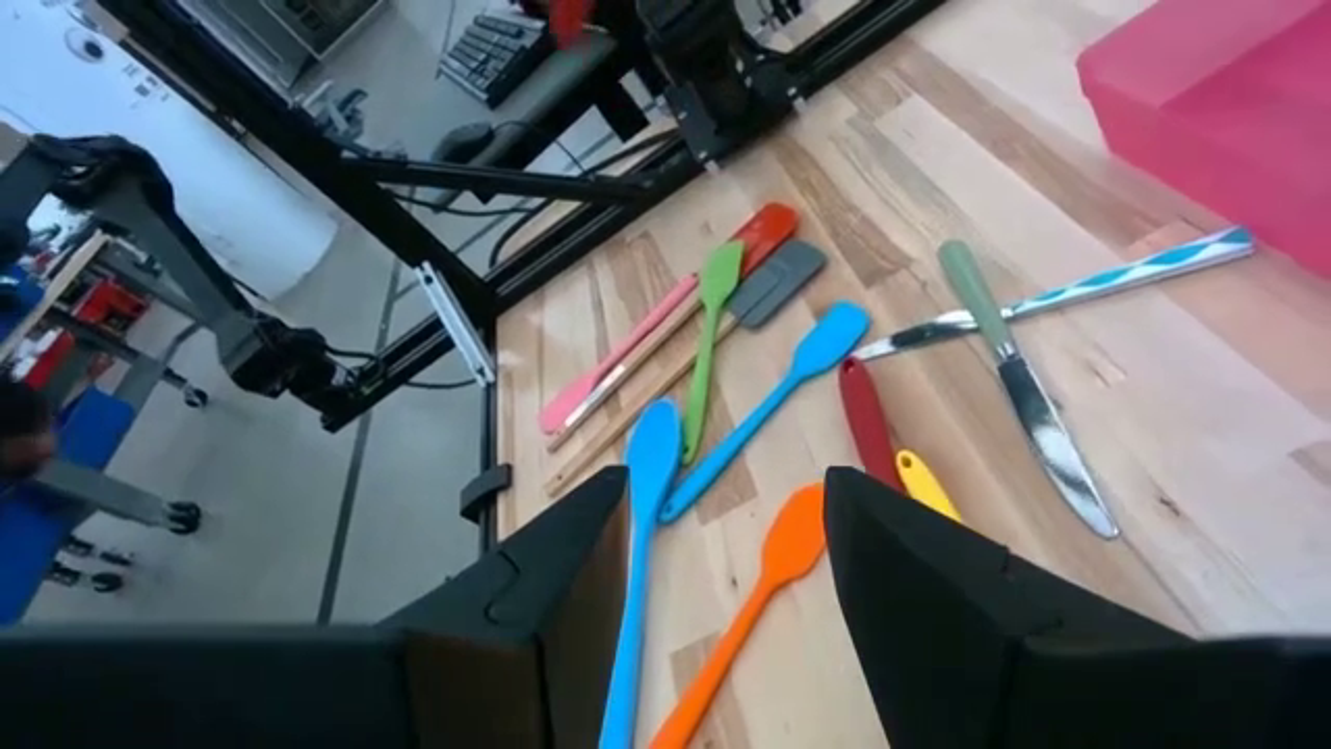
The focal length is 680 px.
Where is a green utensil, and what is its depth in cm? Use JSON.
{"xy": [718, 279], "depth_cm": 58.4}
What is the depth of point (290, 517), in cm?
269.8
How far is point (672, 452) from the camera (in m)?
0.50
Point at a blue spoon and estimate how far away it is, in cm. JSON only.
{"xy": [824, 346], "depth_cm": 48.4}
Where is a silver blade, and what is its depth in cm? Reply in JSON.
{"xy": [1051, 440], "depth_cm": 36.0}
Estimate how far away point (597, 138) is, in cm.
92.7
